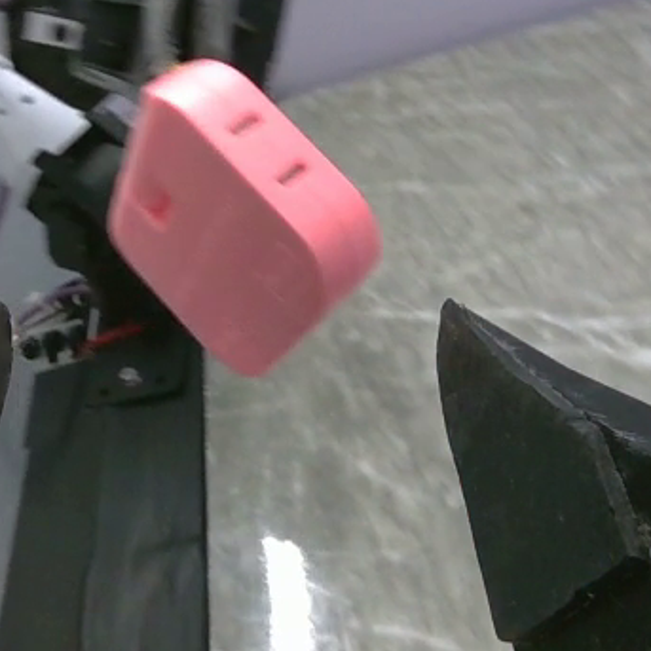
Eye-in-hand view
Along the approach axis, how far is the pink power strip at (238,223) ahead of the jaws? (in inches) 0.4 in.
